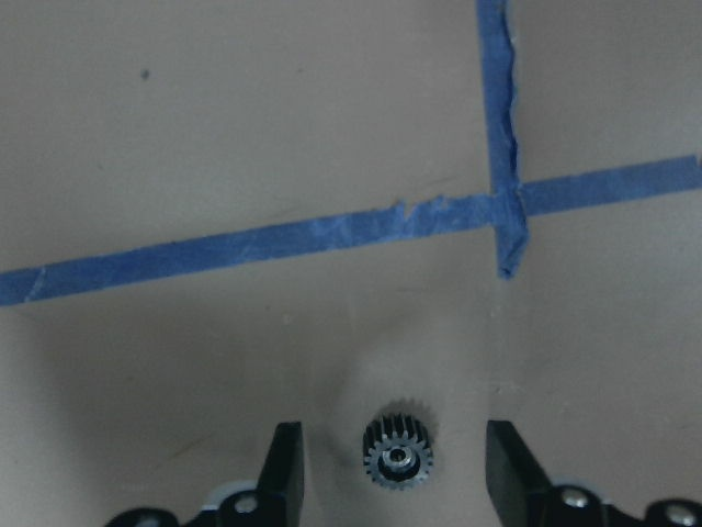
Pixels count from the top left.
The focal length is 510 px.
Kindly provide the distance between point column 303, row 228 and point column 574, row 113. Use cm. Tell me briefly.
Point column 303, row 228 and point column 574, row 113 sit about 8.1 centimeters from each other.
How far is point column 423, row 307 away from point column 132, row 488? Use cm. Tell me briefly.
The real-world distance between point column 423, row 307 and point column 132, row 488 is approximately 11.1 centimeters.
Estimate the camera's range to point column 574, row 113. Use cm. Tell me briefly.
Along the camera's viewing axis, point column 574, row 113 is 13.8 centimeters out.
